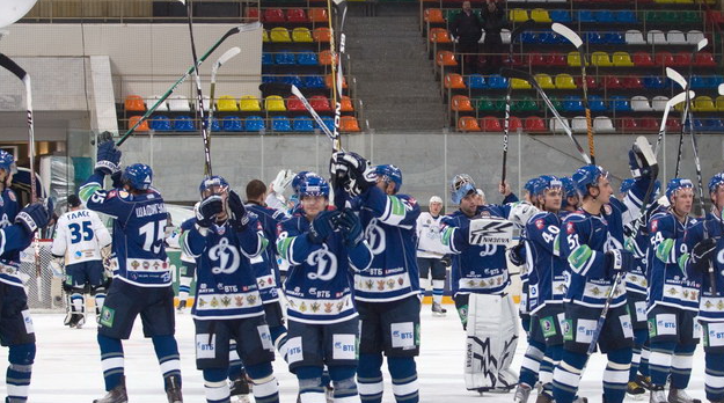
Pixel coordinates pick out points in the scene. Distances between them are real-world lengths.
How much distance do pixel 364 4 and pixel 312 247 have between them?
124 ft

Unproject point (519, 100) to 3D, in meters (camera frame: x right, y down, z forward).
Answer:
(2.36, -1.52, 43.15)

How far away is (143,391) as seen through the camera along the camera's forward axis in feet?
66.0

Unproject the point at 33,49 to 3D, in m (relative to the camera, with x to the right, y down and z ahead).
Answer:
(-5.17, -2.39, 45.37)

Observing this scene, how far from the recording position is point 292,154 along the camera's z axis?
36449 mm

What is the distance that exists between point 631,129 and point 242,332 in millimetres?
25324

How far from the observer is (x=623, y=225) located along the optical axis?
55.8ft

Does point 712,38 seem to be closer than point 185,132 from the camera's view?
No

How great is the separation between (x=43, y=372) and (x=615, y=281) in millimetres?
8539

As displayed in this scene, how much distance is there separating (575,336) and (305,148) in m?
21.5

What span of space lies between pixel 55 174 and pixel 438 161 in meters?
4.86

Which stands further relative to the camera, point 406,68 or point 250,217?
point 406,68

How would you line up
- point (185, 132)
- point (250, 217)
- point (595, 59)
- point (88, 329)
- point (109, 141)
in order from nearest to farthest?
point (250, 217), point (109, 141), point (88, 329), point (185, 132), point (595, 59)

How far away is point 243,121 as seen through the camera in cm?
4105

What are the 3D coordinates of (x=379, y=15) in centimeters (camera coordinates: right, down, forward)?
(31, -331, 5130)

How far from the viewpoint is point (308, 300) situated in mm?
13984

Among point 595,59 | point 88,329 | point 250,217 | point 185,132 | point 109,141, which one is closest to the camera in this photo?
point 250,217

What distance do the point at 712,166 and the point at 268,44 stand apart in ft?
40.0

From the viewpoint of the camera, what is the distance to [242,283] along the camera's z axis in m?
14.7

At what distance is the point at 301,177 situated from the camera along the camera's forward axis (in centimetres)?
1444

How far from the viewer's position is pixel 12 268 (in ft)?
49.4

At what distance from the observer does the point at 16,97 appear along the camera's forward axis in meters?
43.6
